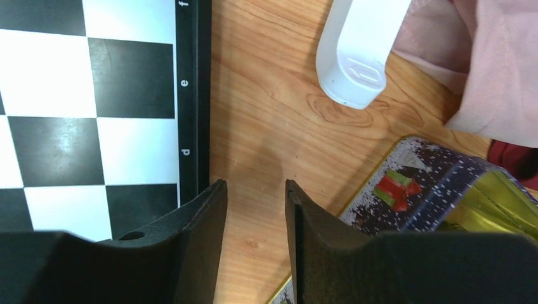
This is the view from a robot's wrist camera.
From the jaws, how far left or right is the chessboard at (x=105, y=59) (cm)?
5.8 centimetres to the left
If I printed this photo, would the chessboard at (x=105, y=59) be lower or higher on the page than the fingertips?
higher
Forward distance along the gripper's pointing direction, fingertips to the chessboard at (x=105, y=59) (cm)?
around 1.5 centimetres
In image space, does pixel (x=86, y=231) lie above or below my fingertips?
below
